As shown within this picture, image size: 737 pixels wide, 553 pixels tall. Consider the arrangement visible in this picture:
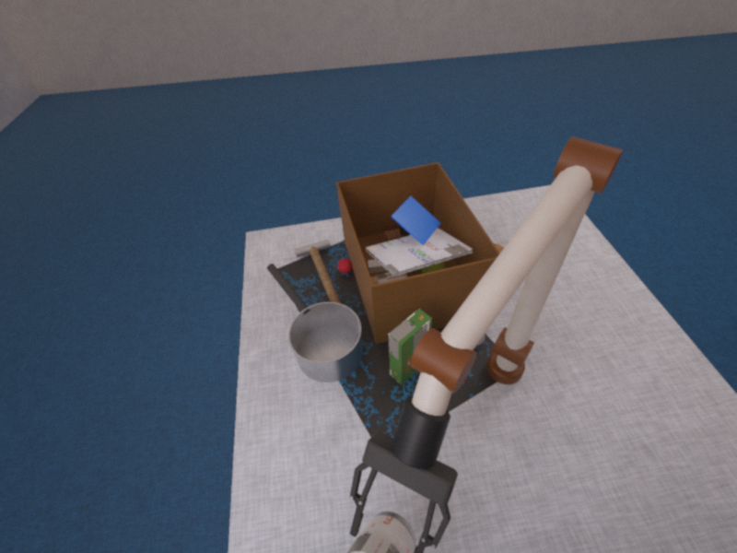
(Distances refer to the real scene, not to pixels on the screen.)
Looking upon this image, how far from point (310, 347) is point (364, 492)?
18.41 inches

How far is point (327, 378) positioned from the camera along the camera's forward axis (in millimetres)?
935

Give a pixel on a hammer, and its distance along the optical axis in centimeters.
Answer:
(320,265), 117.5 centimeters

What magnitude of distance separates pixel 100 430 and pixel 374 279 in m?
1.333

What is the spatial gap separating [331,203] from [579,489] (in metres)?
2.013

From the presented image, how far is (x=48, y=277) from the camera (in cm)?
218.5

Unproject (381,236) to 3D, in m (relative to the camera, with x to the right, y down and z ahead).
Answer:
(0.042, -0.127, 1.277)

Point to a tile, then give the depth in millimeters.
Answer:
(415, 220), 1031 millimeters

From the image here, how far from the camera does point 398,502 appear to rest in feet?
2.540

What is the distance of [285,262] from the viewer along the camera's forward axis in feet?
4.038

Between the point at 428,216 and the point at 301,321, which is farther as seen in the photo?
the point at 428,216

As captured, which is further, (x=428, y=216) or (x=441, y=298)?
(x=428, y=216)

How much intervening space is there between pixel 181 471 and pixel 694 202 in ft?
9.475

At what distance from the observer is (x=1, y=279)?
2.197 metres

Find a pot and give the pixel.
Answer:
(322, 336)

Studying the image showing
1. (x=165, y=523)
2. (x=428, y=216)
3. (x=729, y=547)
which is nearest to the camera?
(x=729, y=547)

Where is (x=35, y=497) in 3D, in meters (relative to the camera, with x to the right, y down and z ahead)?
(-1.190, 0.789, 1.437)

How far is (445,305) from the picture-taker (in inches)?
38.11

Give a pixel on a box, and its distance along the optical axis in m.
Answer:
(406, 344), 0.824 m

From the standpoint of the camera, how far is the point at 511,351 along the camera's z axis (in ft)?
2.774

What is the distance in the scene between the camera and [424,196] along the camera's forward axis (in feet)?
4.015
